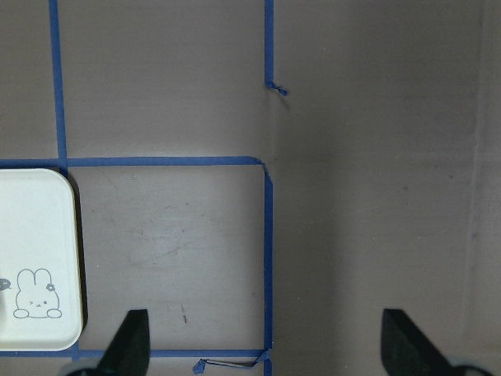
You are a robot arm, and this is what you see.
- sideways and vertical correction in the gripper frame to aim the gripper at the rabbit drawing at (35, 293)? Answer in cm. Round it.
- left: 26 centimeters, down: 12 centimeters
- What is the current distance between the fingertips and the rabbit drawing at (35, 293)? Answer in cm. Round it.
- roughly 41 centimeters
